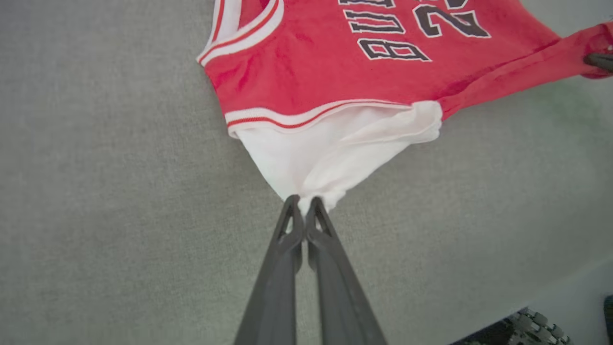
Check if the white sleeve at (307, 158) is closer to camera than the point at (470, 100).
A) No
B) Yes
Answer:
B
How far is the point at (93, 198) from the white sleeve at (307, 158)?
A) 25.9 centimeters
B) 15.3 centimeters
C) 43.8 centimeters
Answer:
B
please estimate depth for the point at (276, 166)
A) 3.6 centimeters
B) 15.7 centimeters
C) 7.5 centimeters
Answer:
B
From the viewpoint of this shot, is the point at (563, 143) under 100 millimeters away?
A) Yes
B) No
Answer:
B
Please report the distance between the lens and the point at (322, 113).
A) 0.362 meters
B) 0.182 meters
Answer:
B
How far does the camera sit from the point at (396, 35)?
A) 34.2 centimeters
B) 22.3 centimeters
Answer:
B
